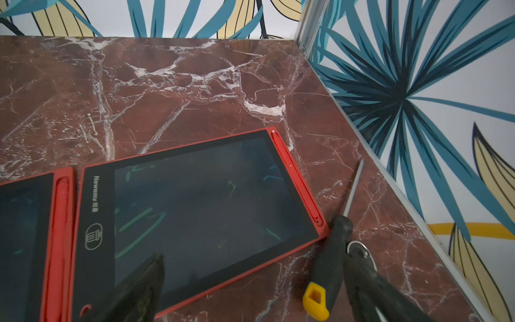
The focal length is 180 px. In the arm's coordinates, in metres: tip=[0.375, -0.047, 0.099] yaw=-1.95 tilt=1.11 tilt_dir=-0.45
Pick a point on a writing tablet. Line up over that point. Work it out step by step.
Writing tablet: at (194, 200)
Spot straight below the gripper: (241, 278)
Gap right in the image ≈ -0.052 m
Gap up in the image ≈ 0.062 m
Image right, in the arm's axes = (cos(yaw), sin(yaw)) = (cos(-1.95), sin(-1.95)) = (-0.370, -0.929)
Image up, in the arm's axes = (-sin(yaw), cos(yaw)) = (0.929, -0.370)
Move = gap right × image right + gap up × image up = -0.052 × (-0.370, -0.929) + 0.062 × (0.929, -0.370) = (0.077, 0.025) m
New position = tip + move = (0.375, -0.047) + (0.077, 0.025) = (0.452, -0.022) m
Length of the move = √(0.077² + 0.025²) = 0.081 m
Lined up to begin with (within 0.02 m)? 0.081 ≥ 0.02, so no
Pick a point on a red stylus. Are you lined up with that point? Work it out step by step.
Red stylus: at (295, 178)
Spot straight below the gripper: (241, 278)
Gap right in the image ≈ 0.061 m
Gap up in the image ≈ 0.096 m
Image right, in the arm's axes = (cos(yaw), sin(yaw)) = (cos(-1.95), sin(-1.95)) = (-0.370, -0.929)
Image up, in the arm's axes = (-sin(yaw), cos(yaw)) = (0.929, -0.370)
Move = gap right × image right + gap up × image up = 0.061 × (-0.370, -0.929) + 0.096 × (0.929, -0.370) = (0.067, -0.092) m
New position = tip + move = (0.375, -0.047) + (0.067, -0.092) = (0.442, -0.139) m
Length of the move = √(0.067² + (-0.092)²) = 0.114 m
Lined up (within 0.02 m)? 0.114 ≥ 0.02, so no
